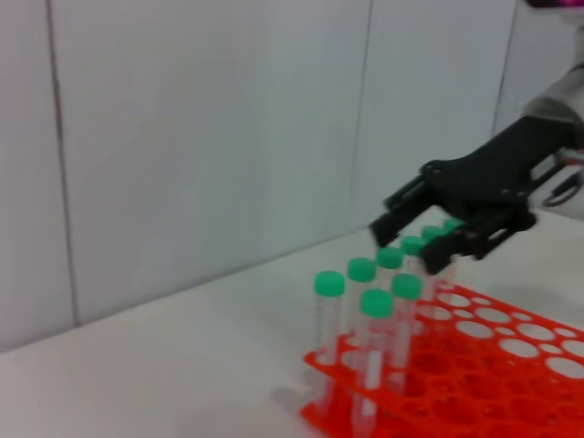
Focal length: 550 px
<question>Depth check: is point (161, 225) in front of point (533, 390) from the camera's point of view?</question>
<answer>Nope</answer>
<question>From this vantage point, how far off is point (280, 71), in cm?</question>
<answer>60.5 cm</answer>
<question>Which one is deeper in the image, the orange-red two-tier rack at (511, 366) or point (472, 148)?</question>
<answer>Point (472, 148)</answer>
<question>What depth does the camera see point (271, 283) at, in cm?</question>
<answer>62.1 cm</answer>
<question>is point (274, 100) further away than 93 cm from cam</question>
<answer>Nope</answer>
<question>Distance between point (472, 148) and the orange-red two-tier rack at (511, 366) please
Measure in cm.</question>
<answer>61.0 cm</answer>
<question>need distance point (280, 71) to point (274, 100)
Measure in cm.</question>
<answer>3.2 cm</answer>
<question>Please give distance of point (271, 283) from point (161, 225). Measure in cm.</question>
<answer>14.3 cm</answer>
